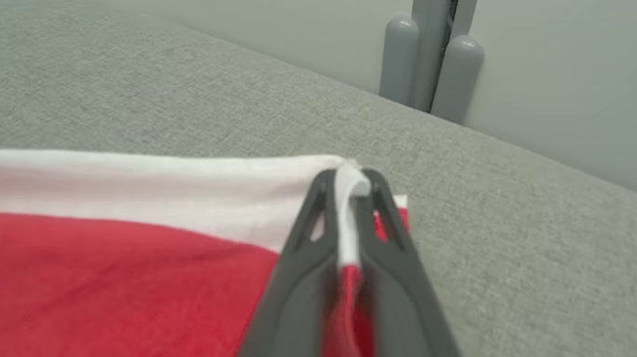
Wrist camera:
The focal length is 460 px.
Looking through the camera, the spot at (220, 111) is about 19.1cm away.
Looking through the camera, the spot at (492, 250) is about 15.2cm away.
Looking through the camera, the spot at (407, 166) is about 17.0cm away.
Looking through the camera, the spot at (251, 111) is about 18.9cm away.
Looking through the camera, the spot at (165, 85) is about 20.4cm away.
